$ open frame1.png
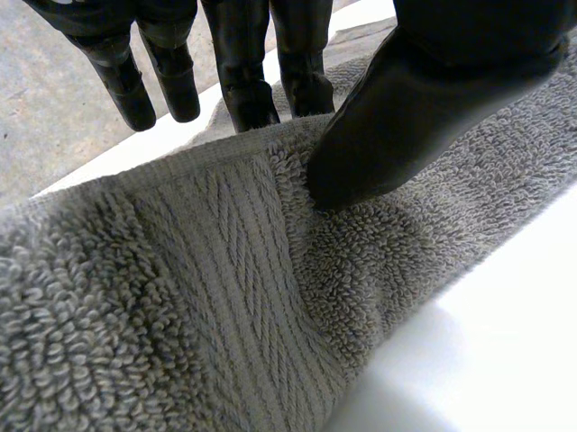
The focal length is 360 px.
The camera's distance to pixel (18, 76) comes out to 562 mm.
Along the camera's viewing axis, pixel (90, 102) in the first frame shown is 631 mm out.
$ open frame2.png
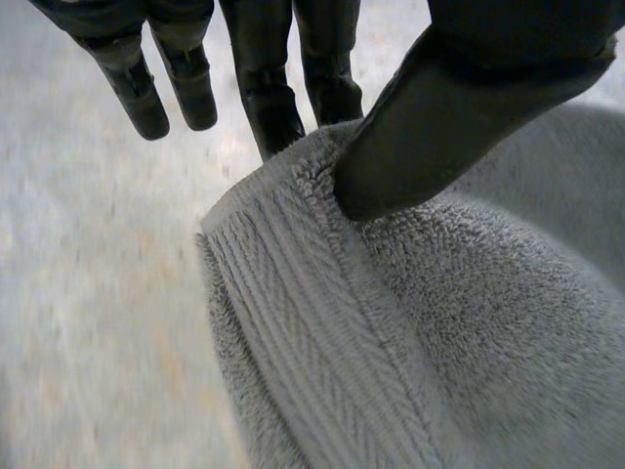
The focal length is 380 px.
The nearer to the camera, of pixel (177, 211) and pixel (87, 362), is pixel (87, 362).
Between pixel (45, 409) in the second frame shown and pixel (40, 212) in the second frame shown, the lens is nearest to pixel (45, 409) in the second frame shown.
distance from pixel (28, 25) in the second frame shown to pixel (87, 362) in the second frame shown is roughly 732 mm
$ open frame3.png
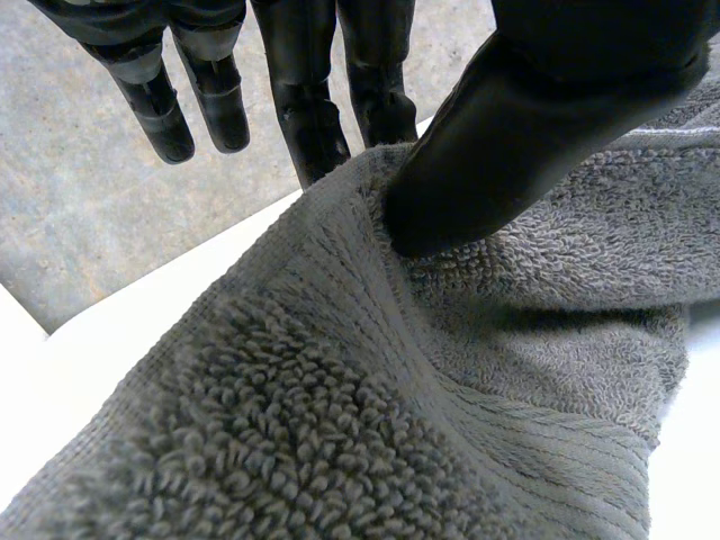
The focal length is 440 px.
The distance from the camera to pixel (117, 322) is 531 mm.
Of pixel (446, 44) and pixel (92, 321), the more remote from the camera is pixel (446, 44).
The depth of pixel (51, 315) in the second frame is 545 mm.
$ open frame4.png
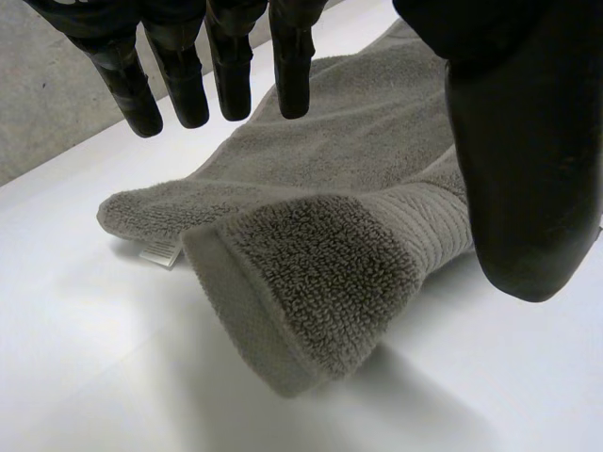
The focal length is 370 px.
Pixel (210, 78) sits 696 mm from the camera.
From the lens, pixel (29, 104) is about 579 mm away.
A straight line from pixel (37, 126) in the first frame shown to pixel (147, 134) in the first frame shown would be 174 mm long.
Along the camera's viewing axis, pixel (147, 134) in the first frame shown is 633 mm out.
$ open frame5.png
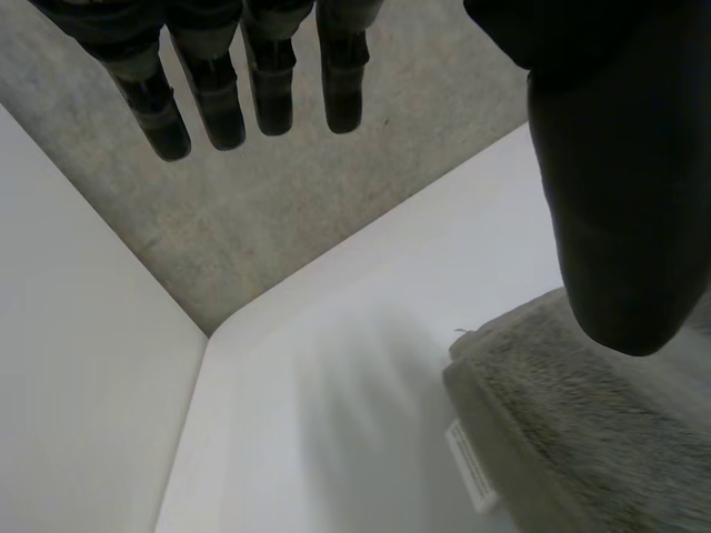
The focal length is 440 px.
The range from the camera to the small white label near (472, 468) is 206 mm.
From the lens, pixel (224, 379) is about 438 mm away.
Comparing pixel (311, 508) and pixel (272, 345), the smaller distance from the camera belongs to pixel (311, 508).
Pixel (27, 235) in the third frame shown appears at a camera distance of 595 mm.
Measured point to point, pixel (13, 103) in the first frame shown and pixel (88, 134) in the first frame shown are 113 mm apart.
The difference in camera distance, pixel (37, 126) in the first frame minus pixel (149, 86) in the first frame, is -96 mm.
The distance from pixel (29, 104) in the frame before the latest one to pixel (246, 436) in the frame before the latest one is 630 mm.
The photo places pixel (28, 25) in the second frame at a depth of 797 mm.
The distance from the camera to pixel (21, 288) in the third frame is 608 mm.
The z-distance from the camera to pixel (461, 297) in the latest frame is 330 mm.
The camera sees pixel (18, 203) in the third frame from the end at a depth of 581 mm.
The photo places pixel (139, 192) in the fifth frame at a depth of 528 mm.
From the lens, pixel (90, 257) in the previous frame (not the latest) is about 342 mm away.
